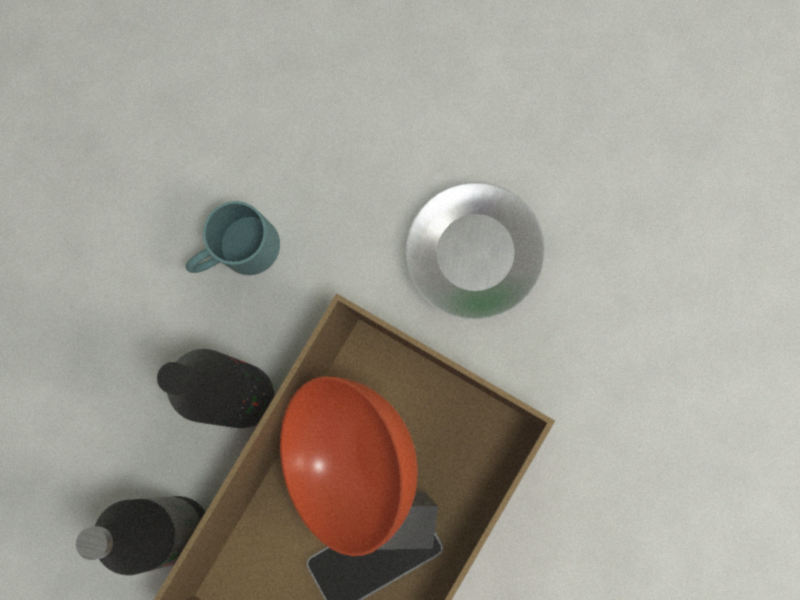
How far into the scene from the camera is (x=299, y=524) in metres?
1.482

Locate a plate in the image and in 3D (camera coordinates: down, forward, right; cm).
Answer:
(475, 250), at (-5.7, 150.2, 8.8)

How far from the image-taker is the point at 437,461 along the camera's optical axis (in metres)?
1.476

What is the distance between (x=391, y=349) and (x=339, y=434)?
0.150 metres

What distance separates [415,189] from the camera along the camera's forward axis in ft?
4.997

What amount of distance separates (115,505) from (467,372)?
382 mm

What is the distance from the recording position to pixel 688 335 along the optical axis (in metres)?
1.470

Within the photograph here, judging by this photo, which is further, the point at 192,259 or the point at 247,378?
the point at 192,259

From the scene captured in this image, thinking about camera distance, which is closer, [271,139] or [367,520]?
[367,520]

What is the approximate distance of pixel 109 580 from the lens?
149.8 cm

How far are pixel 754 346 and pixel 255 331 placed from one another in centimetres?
57.3

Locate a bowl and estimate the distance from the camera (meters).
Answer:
[347, 464], 1.392 meters

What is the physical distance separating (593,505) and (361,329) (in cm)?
33.1

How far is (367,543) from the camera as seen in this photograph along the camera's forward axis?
4.352 ft

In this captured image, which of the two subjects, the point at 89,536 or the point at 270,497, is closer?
the point at 89,536

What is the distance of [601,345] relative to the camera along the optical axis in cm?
147.8

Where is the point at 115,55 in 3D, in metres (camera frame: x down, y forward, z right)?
(-0.298, 1.581, -0.347)

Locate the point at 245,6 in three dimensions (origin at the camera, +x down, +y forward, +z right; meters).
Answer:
(-0.356, 1.573, -0.188)

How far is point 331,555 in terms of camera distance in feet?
4.810
